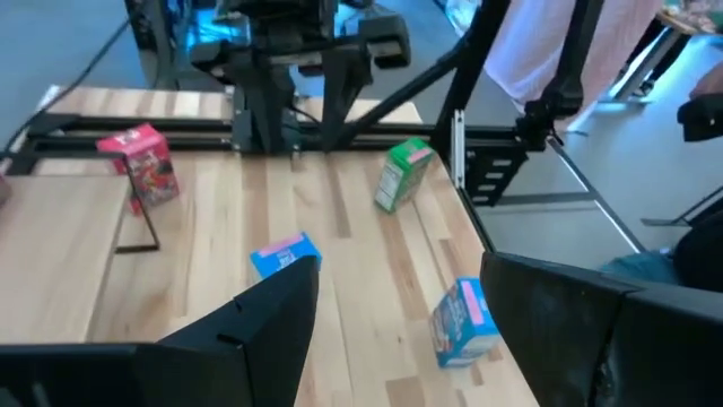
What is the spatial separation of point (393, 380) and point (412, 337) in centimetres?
6.8

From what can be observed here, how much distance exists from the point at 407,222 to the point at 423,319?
0.19m

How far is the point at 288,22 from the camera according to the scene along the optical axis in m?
0.29

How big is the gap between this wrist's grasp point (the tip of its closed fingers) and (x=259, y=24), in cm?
26.8

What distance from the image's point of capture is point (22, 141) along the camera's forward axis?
579 mm

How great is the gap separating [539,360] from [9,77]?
110.85 inches

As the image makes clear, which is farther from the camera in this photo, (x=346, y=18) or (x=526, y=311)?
(x=346, y=18)

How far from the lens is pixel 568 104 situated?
78.3 centimetres

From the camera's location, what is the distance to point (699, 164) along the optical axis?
3182 millimetres

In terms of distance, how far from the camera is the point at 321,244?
1.946 feet

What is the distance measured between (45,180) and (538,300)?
498 millimetres

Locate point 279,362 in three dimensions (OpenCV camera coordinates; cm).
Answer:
(-1.7, 3.1, 7.3)

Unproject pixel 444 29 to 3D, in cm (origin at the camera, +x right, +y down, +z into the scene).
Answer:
(80.8, -181.0, 371.1)

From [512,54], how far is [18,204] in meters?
3.42

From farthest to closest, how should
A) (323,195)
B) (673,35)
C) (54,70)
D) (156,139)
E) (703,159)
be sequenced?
(703,159)
(673,35)
(54,70)
(323,195)
(156,139)

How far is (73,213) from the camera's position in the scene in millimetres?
373

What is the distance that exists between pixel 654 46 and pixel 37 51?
4.48 m

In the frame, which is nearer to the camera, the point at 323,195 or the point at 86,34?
the point at 323,195

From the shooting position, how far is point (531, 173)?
2589 mm

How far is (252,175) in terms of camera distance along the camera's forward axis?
2.180 feet

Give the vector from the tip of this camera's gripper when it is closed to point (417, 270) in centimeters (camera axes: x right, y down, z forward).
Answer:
(7.5, 8.4, 48.8)

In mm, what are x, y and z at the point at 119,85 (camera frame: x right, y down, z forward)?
(-1431, -709, 2102)

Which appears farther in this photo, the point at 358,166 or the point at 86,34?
the point at 86,34

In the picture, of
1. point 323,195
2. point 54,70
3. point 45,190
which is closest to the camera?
point 45,190

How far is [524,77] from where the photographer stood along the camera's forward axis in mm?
3123

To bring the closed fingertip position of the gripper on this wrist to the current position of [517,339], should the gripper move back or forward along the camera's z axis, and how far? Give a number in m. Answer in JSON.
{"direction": "back", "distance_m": 0.023}

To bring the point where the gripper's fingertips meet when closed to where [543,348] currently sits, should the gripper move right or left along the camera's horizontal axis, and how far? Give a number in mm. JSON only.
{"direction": "right", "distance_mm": 27}
